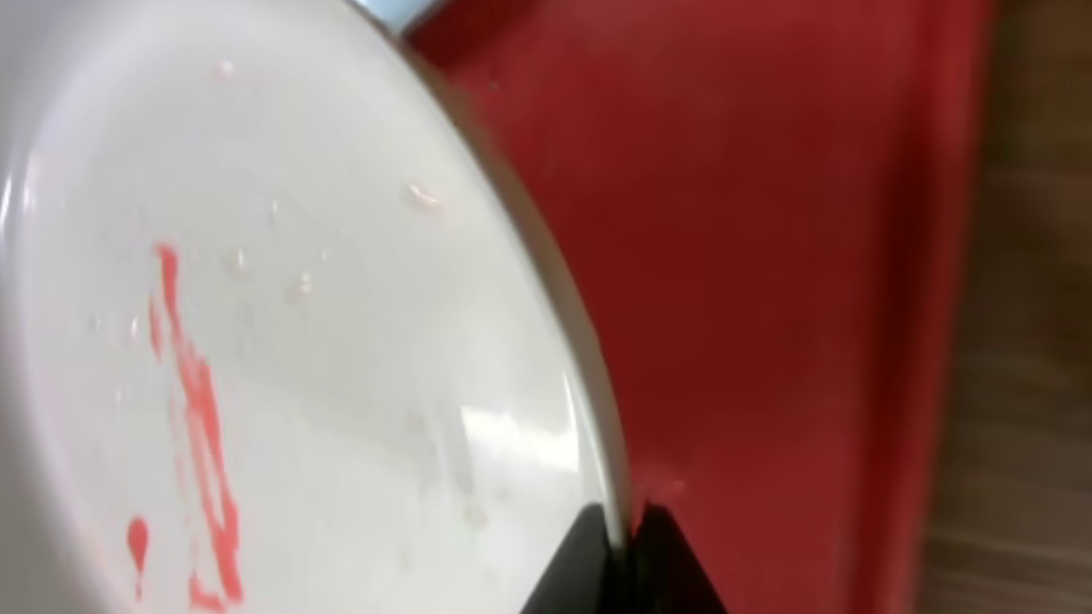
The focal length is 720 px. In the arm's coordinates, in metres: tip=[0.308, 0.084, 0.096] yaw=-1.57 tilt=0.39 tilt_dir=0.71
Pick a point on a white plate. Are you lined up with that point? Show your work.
White plate: pixel (220, 220)
Where the gripper would land: (728, 353)
Gap right in the image ≈ -0.081 m
Gap up in the image ≈ 0.039 m
Image right, in the arm's axes = (cos(yaw), sin(yaw)) = (cos(-1.57), sin(-1.57)) = (0.001, -1.000)
Image up, in the arm's axes = (-sin(yaw), cos(yaw)) = (1.000, 0.001)
Move = gap right × image right + gap up × image up = -0.081 × (0.001, -1.000) + 0.039 × (1.000, 0.001) = (0.039, 0.081) m
Goal = tip + move = (0.308, 0.084) + (0.039, 0.081) = (0.347, 0.165) m
Length of the move = √(0.039² + 0.081²) = 0.090 m
Lined up (within 0.02 m)? 0.090 ≥ 0.02, so no
